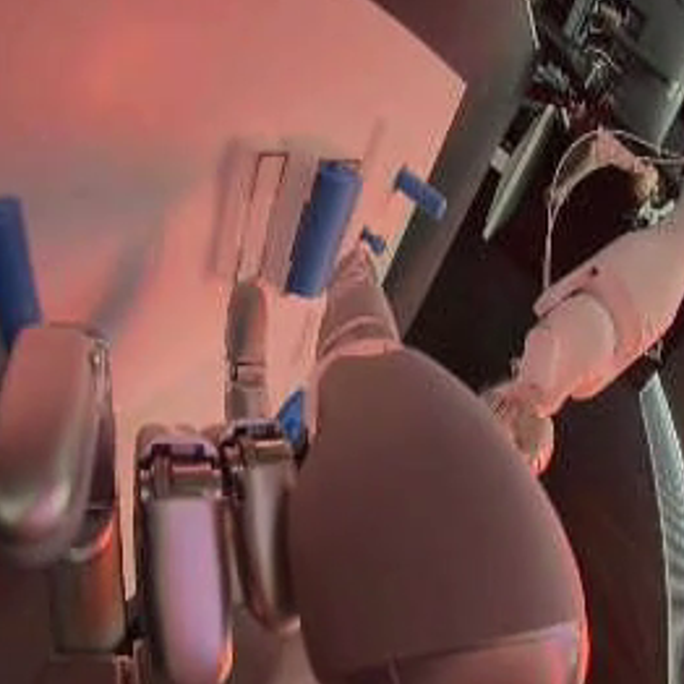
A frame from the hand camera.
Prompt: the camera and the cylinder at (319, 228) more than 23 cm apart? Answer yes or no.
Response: No.

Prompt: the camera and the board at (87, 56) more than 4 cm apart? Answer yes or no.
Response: Yes.

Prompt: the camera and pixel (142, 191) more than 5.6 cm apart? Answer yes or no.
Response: Yes.

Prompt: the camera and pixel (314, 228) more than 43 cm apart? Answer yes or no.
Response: No.

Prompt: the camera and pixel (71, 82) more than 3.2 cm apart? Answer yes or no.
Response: Yes.

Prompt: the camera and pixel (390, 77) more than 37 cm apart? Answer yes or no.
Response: No.

